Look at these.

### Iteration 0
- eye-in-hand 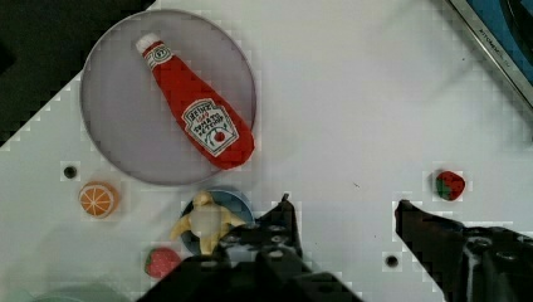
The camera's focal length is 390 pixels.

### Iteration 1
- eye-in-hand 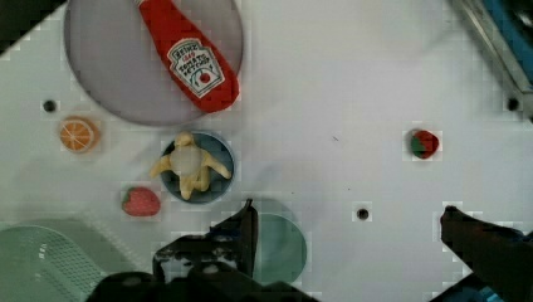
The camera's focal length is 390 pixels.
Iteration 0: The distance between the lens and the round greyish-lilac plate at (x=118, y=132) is 0.537 metres.
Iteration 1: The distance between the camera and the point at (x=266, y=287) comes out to 0.086 metres.
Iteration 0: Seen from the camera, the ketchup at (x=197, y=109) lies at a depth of 0.470 metres.
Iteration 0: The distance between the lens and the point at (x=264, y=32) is 0.540 metres.
